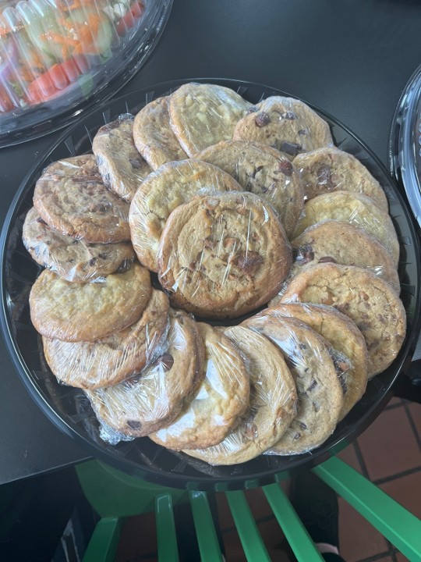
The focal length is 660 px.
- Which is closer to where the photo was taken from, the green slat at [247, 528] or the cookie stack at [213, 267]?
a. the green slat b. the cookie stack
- b.
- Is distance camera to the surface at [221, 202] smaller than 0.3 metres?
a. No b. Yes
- a.
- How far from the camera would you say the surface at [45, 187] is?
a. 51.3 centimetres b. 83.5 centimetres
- a.
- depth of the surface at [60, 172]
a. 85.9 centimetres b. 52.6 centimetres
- b.
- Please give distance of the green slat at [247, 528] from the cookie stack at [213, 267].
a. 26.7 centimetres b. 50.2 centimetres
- a.
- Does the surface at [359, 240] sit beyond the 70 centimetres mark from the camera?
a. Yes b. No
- b.
